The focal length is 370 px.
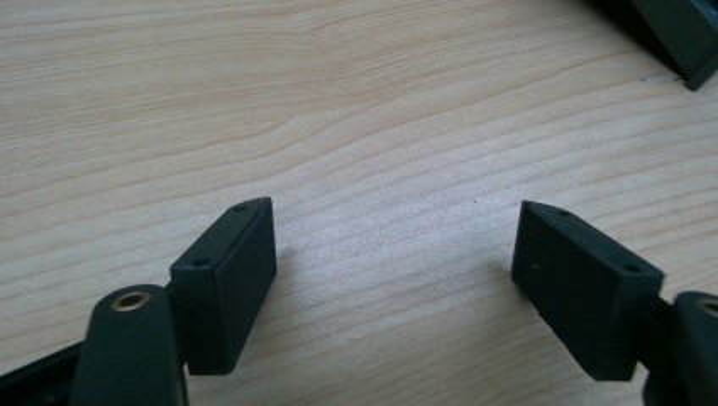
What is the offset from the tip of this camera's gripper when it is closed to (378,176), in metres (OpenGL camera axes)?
(-0.003, 0.017, -0.013)

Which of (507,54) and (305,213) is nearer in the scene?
(305,213)

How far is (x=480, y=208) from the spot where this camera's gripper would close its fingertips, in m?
0.03

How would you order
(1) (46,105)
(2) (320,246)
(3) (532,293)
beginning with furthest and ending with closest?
(1) (46,105)
(2) (320,246)
(3) (532,293)

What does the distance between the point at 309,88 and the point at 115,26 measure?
9.5cm

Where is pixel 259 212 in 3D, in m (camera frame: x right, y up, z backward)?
(-0.022, -0.002, -0.083)

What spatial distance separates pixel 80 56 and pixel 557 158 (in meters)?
0.19

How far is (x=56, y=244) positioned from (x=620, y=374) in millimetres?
151

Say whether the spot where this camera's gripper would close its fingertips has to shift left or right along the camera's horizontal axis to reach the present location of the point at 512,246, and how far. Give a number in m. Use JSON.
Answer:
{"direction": "right", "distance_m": 0.038}

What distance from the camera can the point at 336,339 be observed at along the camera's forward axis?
0.10m

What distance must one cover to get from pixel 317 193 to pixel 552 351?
83 mm

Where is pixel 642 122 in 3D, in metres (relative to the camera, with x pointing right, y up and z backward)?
(0.108, 0.031, -0.138)

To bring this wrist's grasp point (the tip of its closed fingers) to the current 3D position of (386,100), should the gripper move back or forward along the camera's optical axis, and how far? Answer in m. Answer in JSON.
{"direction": "forward", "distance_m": 0.029}

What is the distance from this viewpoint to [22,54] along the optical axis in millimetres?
152

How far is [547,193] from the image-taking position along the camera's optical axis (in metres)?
0.12

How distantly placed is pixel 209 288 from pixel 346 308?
0.165 ft

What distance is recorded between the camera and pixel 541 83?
0.15m

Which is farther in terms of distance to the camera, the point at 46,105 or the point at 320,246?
the point at 46,105

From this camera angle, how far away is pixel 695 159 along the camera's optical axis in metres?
0.13

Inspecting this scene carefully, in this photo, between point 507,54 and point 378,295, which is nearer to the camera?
point 378,295

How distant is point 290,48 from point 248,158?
2.26 inches

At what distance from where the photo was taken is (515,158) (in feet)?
0.43

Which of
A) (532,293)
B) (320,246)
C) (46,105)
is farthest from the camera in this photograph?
(46,105)

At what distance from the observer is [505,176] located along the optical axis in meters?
0.13

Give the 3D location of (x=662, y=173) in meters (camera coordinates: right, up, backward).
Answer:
(0.106, 0.011, -0.128)

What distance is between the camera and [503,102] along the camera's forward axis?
5.62 inches

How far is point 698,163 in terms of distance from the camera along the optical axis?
12.9 cm
